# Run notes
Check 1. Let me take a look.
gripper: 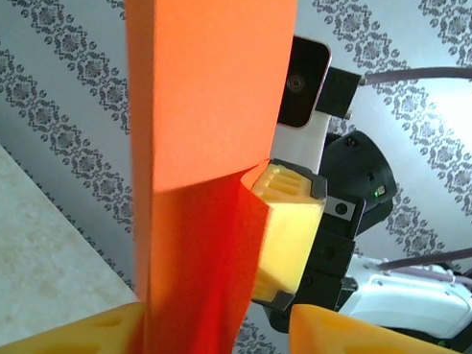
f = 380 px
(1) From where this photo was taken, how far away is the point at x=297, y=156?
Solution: About 19.9 cm
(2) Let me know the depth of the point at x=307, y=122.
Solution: About 18.9 cm
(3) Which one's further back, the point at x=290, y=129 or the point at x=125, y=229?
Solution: The point at x=125, y=229
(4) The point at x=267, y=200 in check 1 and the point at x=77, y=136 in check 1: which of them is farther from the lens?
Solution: The point at x=77, y=136 in check 1
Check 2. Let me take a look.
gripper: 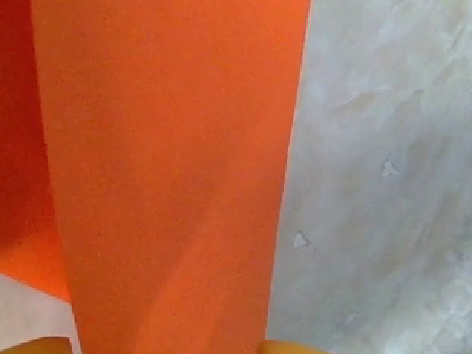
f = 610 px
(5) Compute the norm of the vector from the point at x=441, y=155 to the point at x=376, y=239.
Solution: About 5.0 cm
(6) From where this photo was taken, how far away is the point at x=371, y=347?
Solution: About 30.6 cm
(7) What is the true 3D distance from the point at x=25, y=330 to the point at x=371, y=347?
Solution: About 22.0 cm
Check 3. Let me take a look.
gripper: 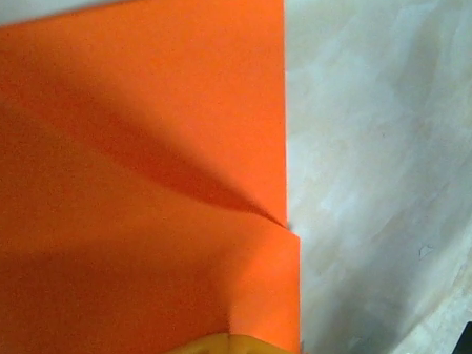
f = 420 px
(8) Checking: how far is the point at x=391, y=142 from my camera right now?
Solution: About 12.0 cm
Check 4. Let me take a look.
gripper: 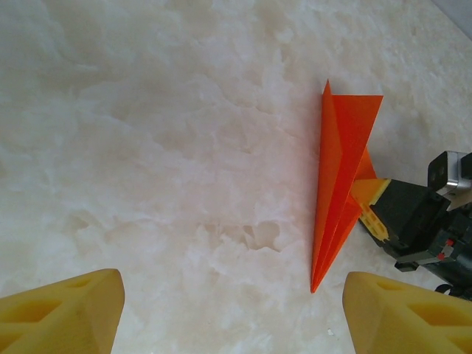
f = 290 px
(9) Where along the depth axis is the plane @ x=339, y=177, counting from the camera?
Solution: About 26.5 cm
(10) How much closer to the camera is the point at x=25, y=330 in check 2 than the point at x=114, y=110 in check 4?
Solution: 8.8 cm
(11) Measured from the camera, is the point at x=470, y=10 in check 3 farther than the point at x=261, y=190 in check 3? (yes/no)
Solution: Yes
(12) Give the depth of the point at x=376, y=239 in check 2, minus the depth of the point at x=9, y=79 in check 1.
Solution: -43.3 cm
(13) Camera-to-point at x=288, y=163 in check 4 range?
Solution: About 28.4 cm
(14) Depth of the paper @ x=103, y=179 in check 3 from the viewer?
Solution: About 5.8 cm
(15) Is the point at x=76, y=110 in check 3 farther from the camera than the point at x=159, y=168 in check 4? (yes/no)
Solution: No
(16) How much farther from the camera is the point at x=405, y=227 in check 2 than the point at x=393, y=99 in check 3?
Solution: 15.8 cm
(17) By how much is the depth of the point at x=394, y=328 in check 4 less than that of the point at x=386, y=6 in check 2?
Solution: 11.2 cm
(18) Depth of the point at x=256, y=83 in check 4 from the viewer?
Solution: About 27.4 cm
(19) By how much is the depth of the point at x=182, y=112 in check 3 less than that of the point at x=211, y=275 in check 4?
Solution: 16.8 cm
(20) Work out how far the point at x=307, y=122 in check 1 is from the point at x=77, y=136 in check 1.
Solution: About 61.7 cm
